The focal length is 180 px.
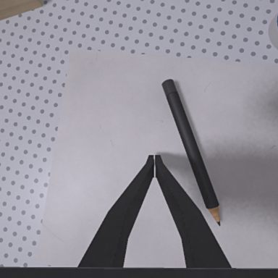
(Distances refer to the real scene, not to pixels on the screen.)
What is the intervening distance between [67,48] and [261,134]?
0.225 metres

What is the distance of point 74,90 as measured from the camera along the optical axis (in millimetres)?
201

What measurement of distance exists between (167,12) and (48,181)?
222mm

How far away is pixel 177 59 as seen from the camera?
0.610 feet

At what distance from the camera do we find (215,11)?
0.611 feet

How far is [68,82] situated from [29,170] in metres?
0.105

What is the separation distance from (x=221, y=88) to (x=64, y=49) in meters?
0.176

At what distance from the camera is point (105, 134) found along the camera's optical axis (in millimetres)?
192

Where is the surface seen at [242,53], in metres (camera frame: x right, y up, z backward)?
(0.106, 0.088, -0.179)

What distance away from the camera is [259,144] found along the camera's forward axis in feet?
0.549

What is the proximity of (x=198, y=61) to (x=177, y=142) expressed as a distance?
0.086 meters

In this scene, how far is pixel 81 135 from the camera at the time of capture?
0.195 metres

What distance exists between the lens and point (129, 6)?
0.201 meters

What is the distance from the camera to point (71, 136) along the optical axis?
0.646 ft

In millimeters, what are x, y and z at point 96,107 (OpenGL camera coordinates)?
(-45, 34, -195)

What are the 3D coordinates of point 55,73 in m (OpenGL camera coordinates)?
(-0.093, 0.073, -0.208)

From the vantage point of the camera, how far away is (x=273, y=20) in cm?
17.0

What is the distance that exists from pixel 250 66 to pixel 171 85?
0.082 m
